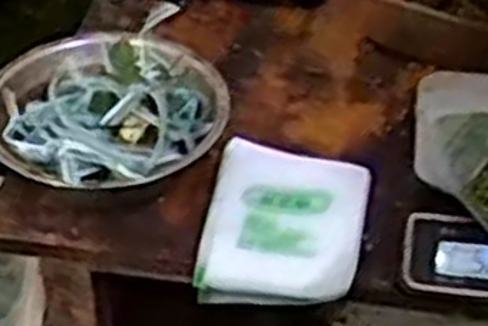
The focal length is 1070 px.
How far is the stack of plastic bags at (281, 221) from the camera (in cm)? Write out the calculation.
Endpoints: (204, 221), (365, 221)
Real size ≈ 12.1 cm
Size in the image = 365 - 204 = 161 px
Distance = focal length × real size / size in the image = 1070 × 12.1 / 161 = 80.4 cm
